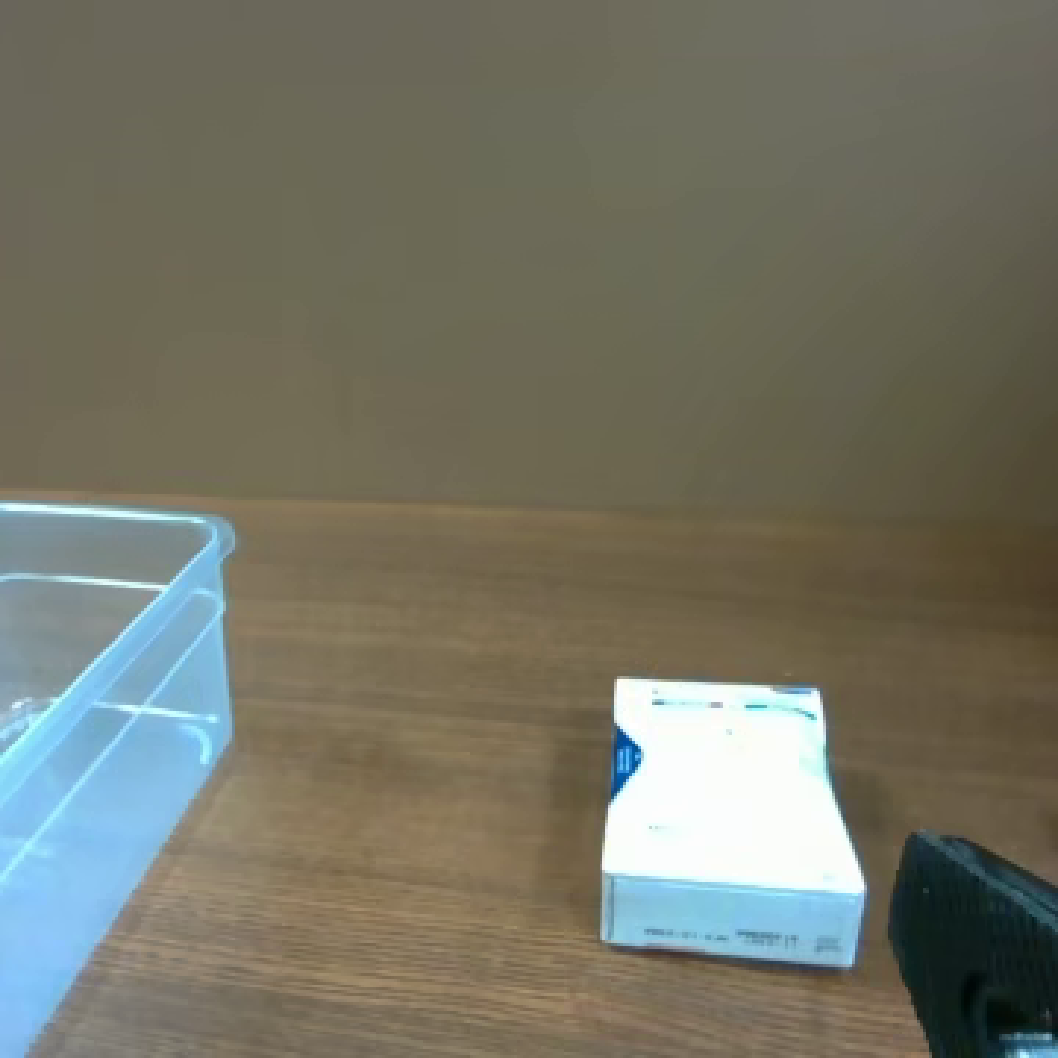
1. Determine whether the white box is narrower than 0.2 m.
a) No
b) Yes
b
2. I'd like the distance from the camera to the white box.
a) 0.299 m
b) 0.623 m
a
